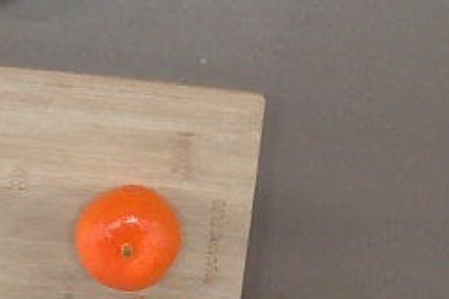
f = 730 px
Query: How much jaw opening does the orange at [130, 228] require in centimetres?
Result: 7.5 centimetres
